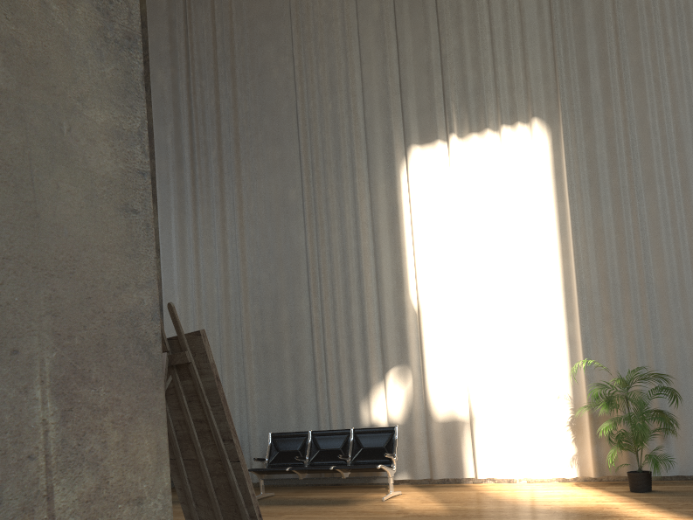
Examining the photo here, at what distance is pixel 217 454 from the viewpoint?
321 centimetres

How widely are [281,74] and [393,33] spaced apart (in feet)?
5.60

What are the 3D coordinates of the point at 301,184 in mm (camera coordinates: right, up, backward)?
(-635, 1043, -11113)

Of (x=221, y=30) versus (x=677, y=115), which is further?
(x=221, y=30)

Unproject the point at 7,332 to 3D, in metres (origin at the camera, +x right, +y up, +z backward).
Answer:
(-1.00, -0.21, -2.22)

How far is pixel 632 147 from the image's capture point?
30.3 feet

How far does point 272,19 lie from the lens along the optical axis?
38.1ft

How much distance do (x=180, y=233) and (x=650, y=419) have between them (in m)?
7.12

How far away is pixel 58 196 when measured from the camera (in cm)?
251

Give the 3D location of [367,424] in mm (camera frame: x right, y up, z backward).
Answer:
(287, -2204, -10174)

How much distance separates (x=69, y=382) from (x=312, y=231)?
28.1 ft

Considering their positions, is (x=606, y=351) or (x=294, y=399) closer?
(x=606, y=351)

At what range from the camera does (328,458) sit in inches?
370

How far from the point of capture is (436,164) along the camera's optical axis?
33.6 ft

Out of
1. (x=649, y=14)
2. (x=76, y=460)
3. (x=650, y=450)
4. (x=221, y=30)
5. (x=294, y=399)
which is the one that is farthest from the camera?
(x=221, y=30)

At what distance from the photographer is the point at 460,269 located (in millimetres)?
9864

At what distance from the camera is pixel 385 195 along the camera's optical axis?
1051 cm

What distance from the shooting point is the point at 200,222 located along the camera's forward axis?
11.7m

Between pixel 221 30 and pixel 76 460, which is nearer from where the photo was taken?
pixel 76 460

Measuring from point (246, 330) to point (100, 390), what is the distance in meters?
8.62

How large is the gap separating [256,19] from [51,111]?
9.66 m

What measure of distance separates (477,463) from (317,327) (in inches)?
113

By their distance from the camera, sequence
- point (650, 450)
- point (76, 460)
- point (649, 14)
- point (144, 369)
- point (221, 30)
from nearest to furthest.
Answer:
1. point (76, 460)
2. point (144, 369)
3. point (650, 450)
4. point (649, 14)
5. point (221, 30)
